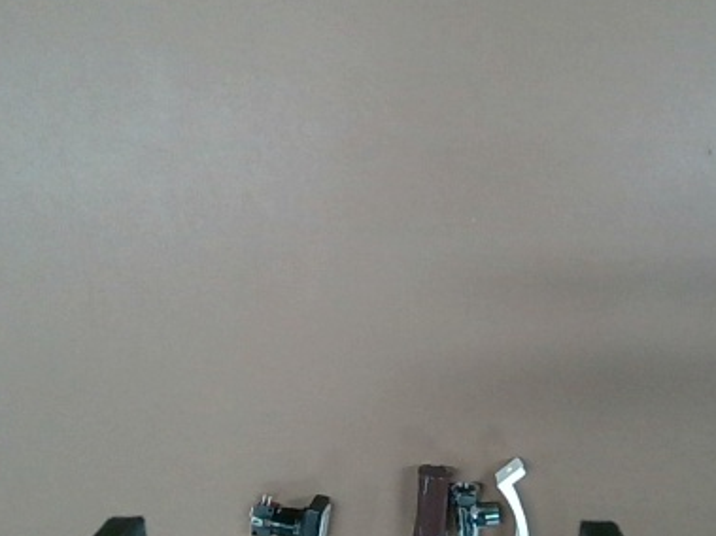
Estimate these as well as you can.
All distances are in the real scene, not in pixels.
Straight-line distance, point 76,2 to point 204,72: 11.2 cm.
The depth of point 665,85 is 59.0 cm.
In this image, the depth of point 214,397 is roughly 62.0 cm.
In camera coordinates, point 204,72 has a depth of 59.7 cm.
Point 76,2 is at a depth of 59.4 cm.
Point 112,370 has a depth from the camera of 62.0 cm.
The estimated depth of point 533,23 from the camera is 58.8 cm.
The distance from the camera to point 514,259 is 60.5 cm.
